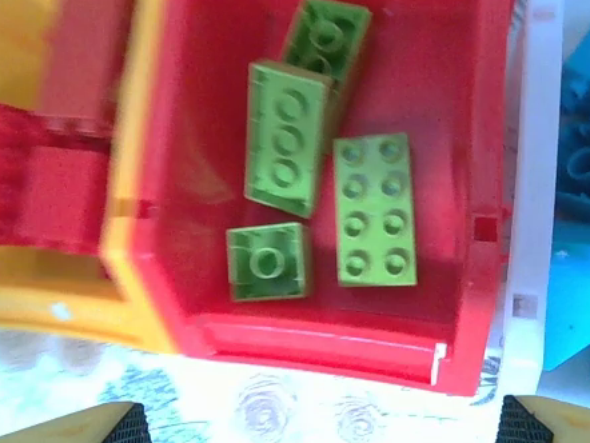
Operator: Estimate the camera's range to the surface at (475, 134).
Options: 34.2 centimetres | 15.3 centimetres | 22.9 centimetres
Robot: 15.3 centimetres
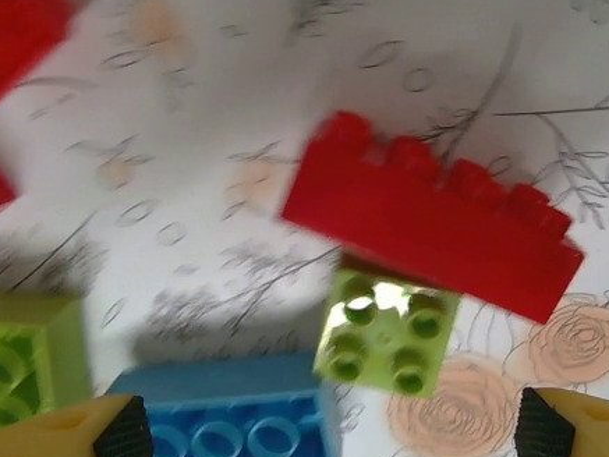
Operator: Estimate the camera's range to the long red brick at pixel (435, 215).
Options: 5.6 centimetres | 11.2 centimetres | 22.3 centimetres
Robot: 11.2 centimetres
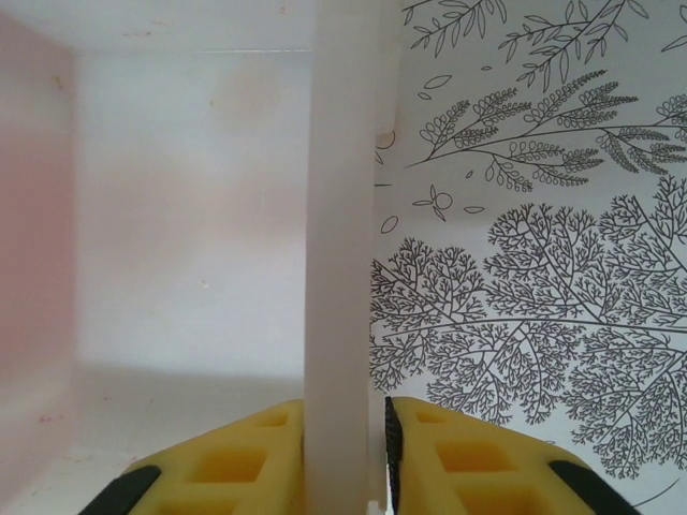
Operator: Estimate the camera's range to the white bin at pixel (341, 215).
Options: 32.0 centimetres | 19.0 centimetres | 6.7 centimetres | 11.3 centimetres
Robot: 6.7 centimetres
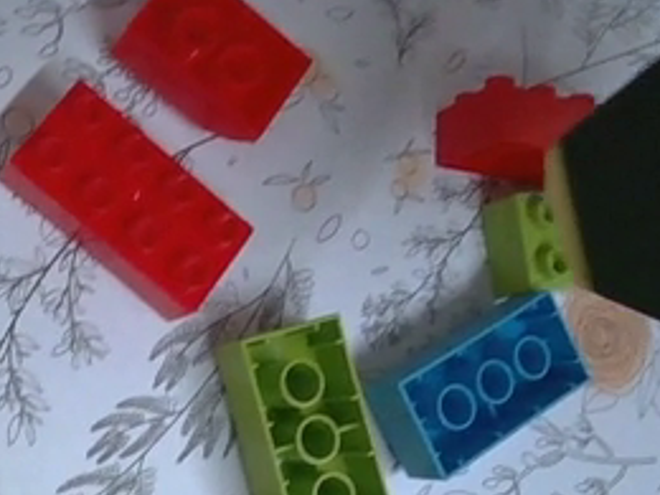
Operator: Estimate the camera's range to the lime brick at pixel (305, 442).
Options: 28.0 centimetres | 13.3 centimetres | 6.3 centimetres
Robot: 28.0 centimetres
